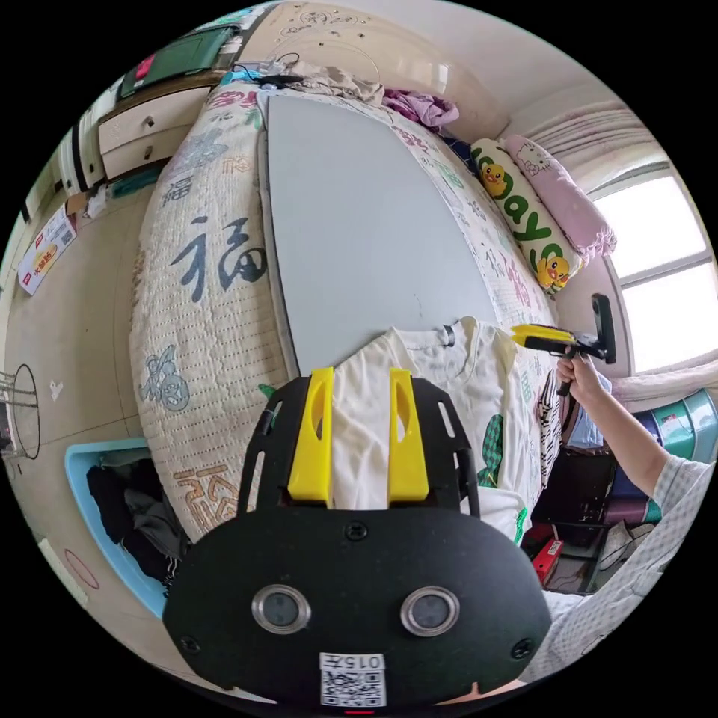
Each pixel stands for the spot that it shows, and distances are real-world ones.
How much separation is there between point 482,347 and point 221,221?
1.466 ft

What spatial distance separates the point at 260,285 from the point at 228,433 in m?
0.157

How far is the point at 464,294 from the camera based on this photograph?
359mm

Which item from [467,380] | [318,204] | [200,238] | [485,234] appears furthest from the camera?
[485,234]

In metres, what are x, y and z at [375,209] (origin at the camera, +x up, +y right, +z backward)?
(0.255, 0.023, -0.286)

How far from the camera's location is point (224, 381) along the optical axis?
6.97 inches

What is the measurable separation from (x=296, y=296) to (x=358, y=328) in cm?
7.6

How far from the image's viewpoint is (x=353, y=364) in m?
0.212

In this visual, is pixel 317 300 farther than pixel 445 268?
No

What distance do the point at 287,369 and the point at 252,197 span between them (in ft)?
0.803

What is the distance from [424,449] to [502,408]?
0.389 metres

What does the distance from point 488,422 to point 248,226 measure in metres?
0.474

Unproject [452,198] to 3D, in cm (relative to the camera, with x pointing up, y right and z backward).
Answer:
(53.6, 29.3, -50.4)

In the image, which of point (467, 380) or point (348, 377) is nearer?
point (348, 377)

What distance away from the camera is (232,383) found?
18.0cm

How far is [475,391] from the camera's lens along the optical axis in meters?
0.314

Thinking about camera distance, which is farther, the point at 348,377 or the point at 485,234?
the point at 485,234

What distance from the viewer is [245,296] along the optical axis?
0.196 m

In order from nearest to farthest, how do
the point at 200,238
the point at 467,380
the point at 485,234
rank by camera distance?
1. the point at 200,238
2. the point at 467,380
3. the point at 485,234

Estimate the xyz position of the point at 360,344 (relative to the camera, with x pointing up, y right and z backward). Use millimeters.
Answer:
(24, 0, -228)

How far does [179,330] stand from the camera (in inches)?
6.42

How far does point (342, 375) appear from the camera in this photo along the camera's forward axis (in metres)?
0.206

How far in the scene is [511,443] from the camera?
343 mm
